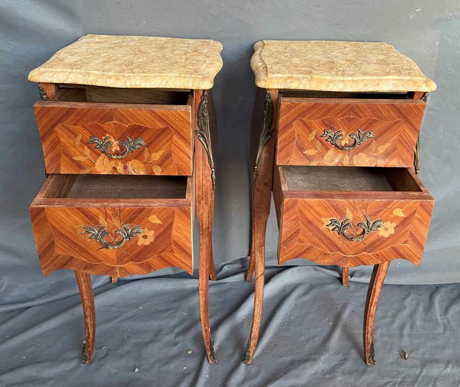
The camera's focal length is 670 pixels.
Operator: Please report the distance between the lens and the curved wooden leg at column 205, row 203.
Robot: 1.52 metres.
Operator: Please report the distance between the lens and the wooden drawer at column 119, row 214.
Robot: 1.32 metres.
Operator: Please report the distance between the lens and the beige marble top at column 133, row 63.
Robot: 1.41 metres.
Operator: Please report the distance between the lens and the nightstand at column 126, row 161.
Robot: 1.39 metres.
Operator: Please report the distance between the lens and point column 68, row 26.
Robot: 1.63 metres.
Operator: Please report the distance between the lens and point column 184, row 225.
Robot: 1.33 metres.
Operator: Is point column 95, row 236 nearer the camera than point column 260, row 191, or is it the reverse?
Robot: Point column 95, row 236.
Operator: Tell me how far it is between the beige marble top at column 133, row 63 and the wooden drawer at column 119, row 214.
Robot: 0.33 metres.
